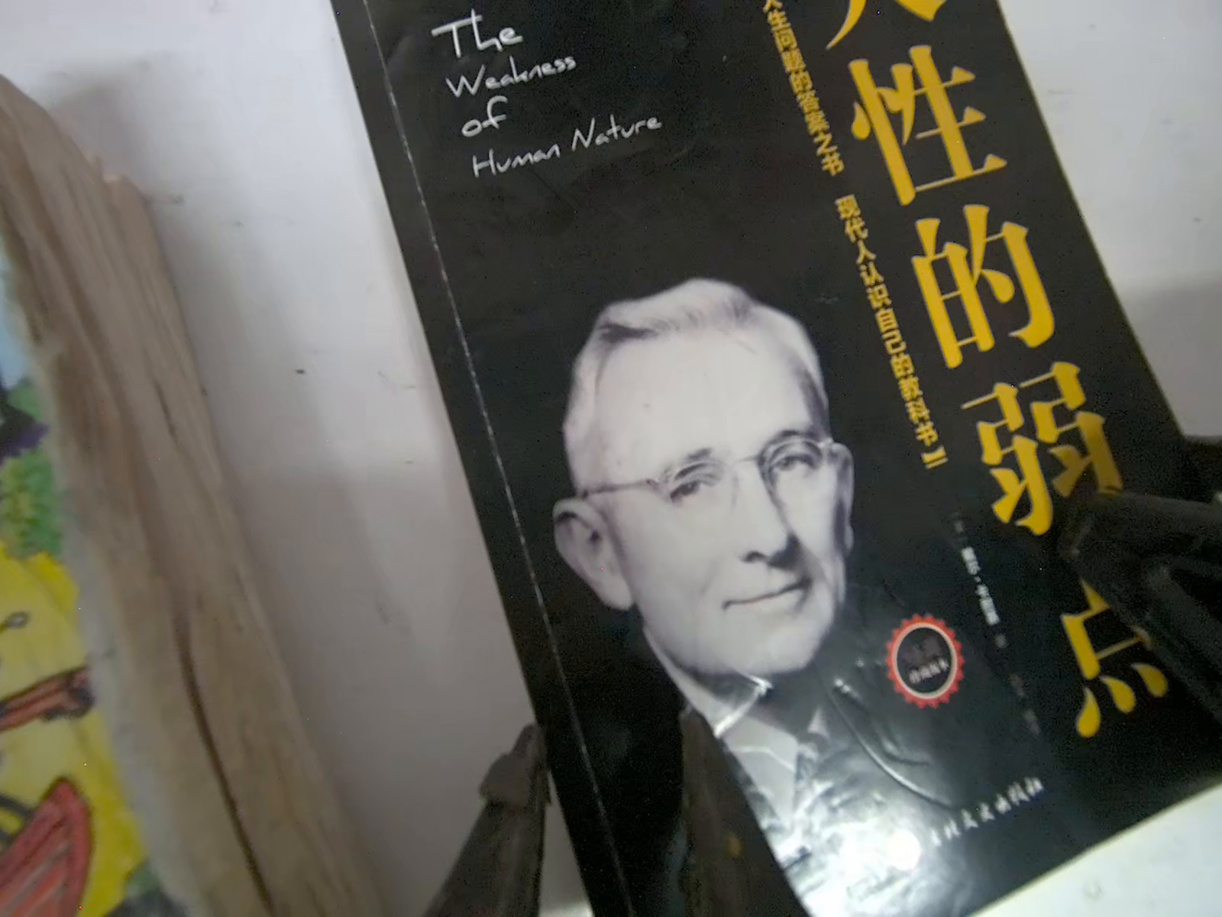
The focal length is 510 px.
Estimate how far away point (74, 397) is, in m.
0.076
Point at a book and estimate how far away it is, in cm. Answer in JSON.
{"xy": [88, 507], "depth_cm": 7.4}
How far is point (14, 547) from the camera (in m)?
0.071
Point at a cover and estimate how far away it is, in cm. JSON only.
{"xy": [796, 377], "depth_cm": 10.9}
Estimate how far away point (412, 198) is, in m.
0.108
